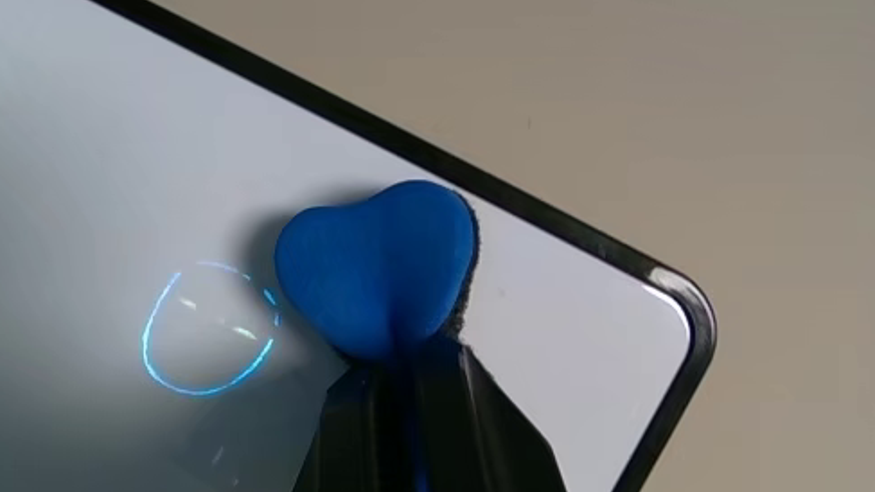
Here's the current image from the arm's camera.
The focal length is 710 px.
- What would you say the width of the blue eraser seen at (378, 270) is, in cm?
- Somewhere near 3.7cm.
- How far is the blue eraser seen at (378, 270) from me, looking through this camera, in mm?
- About 134mm from the camera.
